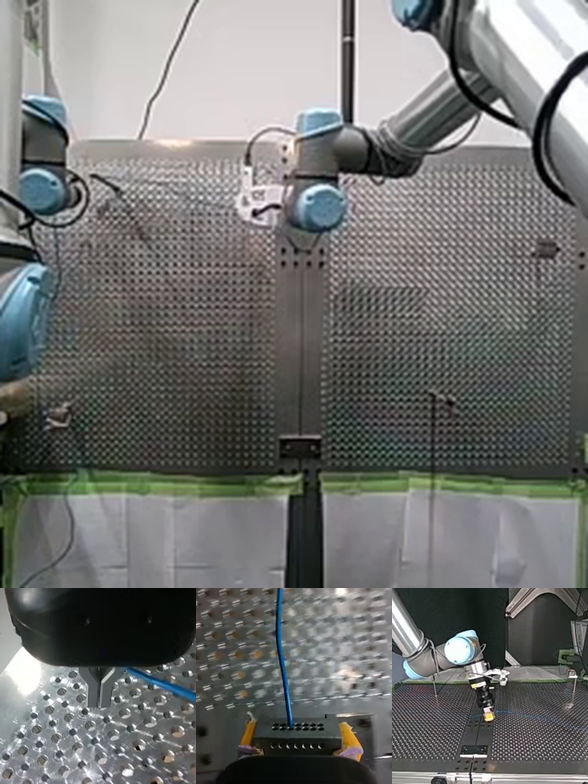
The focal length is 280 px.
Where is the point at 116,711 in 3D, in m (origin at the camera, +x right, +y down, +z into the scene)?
(0.014, 0.020, 0.222)

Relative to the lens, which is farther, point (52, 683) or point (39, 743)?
point (52, 683)

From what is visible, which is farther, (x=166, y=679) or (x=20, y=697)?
(x=20, y=697)

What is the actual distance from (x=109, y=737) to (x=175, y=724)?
1.91 inches

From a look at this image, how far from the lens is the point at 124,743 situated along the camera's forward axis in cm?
20.5

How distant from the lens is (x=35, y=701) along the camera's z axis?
0.797 feet

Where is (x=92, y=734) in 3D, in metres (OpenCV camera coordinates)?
(-0.004, 0.037, 0.214)

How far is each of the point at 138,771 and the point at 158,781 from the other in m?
0.01

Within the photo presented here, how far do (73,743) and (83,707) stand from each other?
32 mm

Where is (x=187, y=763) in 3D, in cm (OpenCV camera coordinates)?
(5.8, 5.1, 18.9)

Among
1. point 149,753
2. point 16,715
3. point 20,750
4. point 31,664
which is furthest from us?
point 31,664

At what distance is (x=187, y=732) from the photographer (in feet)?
0.66

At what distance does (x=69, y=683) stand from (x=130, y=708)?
59 millimetres

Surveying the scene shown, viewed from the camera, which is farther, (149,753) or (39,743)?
(39,743)

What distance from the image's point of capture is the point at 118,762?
19.8 cm

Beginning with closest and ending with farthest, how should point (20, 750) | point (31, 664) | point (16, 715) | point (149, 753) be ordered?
1. point (149, 753)
2. point (20, 750)
3. point (16, 715)
4. point (31, 664)

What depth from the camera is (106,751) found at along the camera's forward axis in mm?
205

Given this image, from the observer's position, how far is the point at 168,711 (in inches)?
8.40

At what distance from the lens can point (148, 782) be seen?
187mm

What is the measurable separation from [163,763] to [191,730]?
32mm

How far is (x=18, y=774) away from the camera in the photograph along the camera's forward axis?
20.7 cm

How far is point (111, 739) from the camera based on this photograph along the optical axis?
21.0 centimetres

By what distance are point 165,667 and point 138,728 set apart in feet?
0.19
